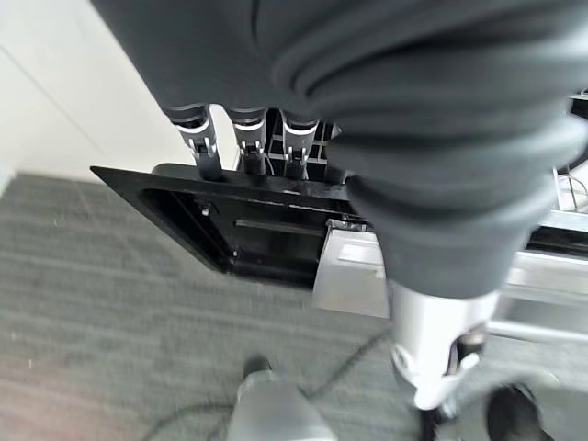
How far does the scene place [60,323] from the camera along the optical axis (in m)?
0.729

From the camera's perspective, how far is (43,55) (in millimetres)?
453

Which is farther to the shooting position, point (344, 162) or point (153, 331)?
point (153, 331)

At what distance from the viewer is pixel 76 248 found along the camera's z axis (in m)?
0.806

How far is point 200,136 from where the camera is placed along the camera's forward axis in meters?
0.133

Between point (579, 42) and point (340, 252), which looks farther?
point (340, 252)

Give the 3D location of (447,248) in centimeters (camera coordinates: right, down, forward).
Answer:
(3.0, 0.2, 5.6)

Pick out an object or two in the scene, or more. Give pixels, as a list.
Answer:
- door (231,197)

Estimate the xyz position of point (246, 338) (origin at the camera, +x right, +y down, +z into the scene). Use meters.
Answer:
(-0.125, 0.243, 0.694)

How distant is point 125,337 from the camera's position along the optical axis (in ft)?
2.324

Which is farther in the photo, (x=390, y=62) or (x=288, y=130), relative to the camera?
(x=288, y=130)

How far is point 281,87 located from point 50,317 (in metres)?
0.954

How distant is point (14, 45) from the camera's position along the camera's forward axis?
43.8 cm

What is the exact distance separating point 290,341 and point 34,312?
0.675 m

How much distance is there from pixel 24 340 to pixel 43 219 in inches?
13.74

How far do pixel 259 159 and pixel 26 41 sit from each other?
1.806 ft

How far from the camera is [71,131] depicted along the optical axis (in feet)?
2.085

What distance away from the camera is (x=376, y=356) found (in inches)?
26.36
